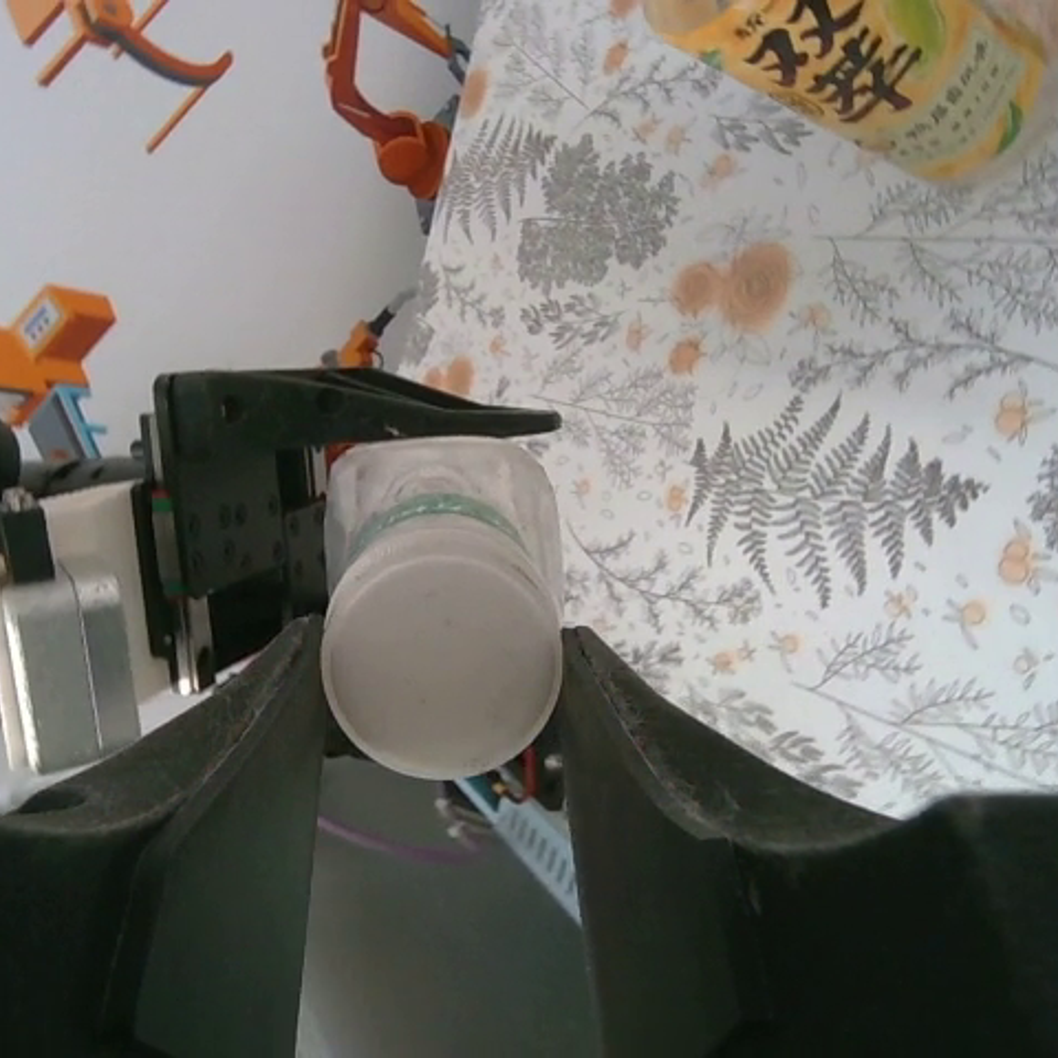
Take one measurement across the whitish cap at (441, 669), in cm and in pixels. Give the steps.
True span ≈ 4.3 cm
Edges: (441, 519), (441, 779)
Apparent span = 779 − 519 = 260 px
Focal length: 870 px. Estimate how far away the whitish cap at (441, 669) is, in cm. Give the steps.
Distance from the camera = focal length × true span / apparent span = 870 × 4.3 / 260 = 14.4 cm
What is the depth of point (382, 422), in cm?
25.9
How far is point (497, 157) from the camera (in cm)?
67.0
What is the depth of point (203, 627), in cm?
25.2
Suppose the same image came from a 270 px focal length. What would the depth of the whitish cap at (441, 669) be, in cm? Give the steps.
Distance from the camera = focal length × true span / apparent span = 270 × 4.3 / 260 = 4.5 cm
